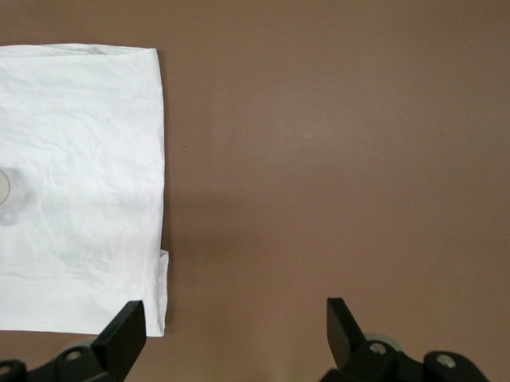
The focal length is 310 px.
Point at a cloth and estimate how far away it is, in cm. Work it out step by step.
Pixel: (82, 155)
Edge pixels: (84, 44), (84, 333)
Size in the image = 333 - 44 = 289 px
True size: about 60.5 cm
Depth = focal length * true size / size in the image = 310 * 60.5 / 289 = 64.9 cm
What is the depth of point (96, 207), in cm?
64.2
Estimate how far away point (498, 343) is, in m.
0.677
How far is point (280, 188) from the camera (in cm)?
64.4
